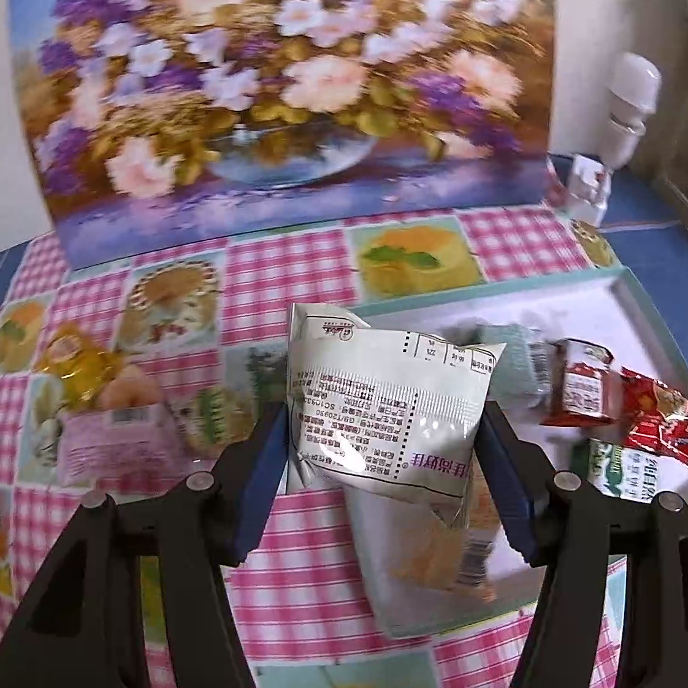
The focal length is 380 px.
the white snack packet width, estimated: 0.059 m.
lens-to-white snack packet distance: 0.107 m.
